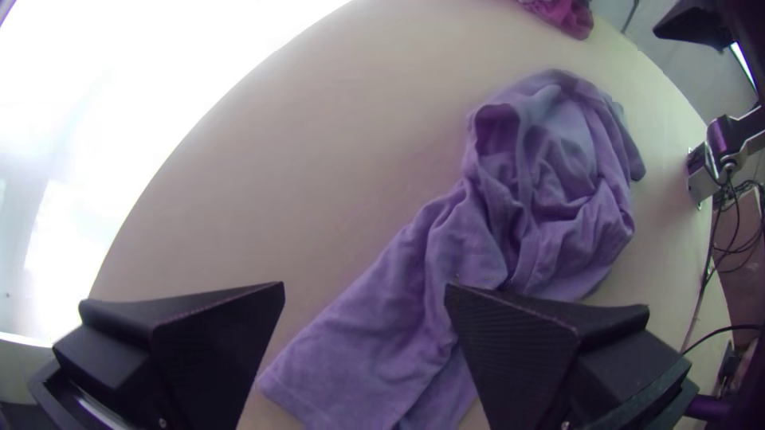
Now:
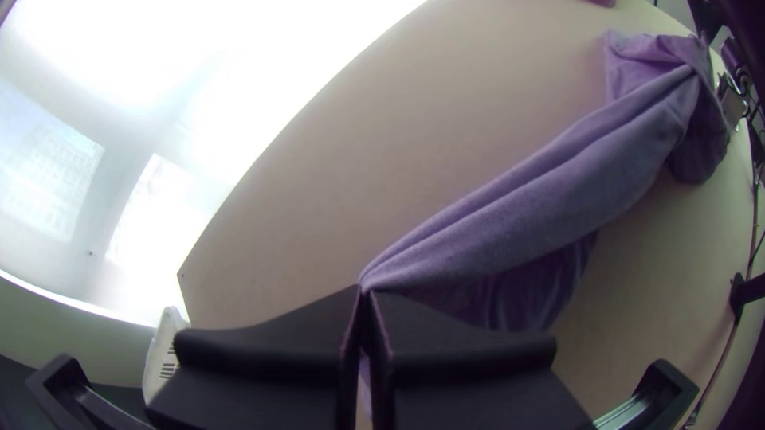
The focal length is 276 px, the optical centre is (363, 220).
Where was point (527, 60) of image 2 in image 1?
[447, 108]
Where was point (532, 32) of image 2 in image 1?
[465, 63]
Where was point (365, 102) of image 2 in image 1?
[235, 152]
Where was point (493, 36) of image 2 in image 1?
[411, 65]
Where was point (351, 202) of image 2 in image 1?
[211, 291]
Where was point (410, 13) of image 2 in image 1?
[319, 19]
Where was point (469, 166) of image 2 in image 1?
[338, 270]
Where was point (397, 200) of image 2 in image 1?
hidden
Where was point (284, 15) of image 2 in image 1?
[171, 22]
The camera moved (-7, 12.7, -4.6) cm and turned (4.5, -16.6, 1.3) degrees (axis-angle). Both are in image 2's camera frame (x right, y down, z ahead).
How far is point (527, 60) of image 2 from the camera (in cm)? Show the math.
Same point in image 1: (447, 108)
Lens distortion: too large to triangulate
Estimated depth ≈ 30.0 cm
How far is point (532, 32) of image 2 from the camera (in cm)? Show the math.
Same point in image 1: (465, 63)
Lens distortion: too large to triangulate
Estimated depth ≈ 31.1 cm
